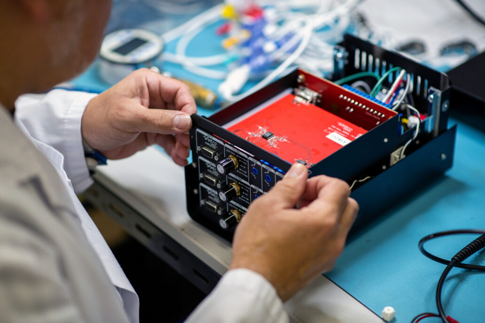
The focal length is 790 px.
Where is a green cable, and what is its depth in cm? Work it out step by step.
Location: (356, 76)
Edges: (333, 82), (377, 74)
Apparent size = sqrt((377 - 333)^2 + (82 - 74)^2) = 45 px
Real size: about 5.6 cm
Distance from the camera = focal length * real size / apparent size = 790 * 5.6 / 45 = 98.3 cm
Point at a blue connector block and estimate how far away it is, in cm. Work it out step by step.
Location: (366, 96)
Edges: (343, 85), (392, 107)
Apparent size = sqrt((392 - 343)^2 + (107 - 85)^2) = 54 px
Real size: about 6.1 cm
Distance from the camera = focal length * real size / apparent size = 790 * 6.1 / 54 = 89.2 cm
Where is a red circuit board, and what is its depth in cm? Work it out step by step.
Location: (297, 131)
Edges: (229, 126), (366, 132)
Apparent size = sqrt((366 - 229)^2 + (132 - 126)^2) = 137 px
Real size: about 15.4 cm
Distance from the camera = focal length * real size / apparent size = 790 * 15.4 / 137 = 88.8 cm
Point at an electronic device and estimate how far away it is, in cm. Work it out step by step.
Location: (324, 135)
Edges: (185, 172), (449, 104)
Apparent size = sqrt((449 - 185)^2 + (172 - 104)^2) = 273 px
Real size: about 31.1 cm
Distance from the camera = focal length * real size / apparent size = 790 * 31.1 / 273 = 90.0 cm
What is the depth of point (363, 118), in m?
0.895
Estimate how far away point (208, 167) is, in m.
0.888
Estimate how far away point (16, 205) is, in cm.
67.3
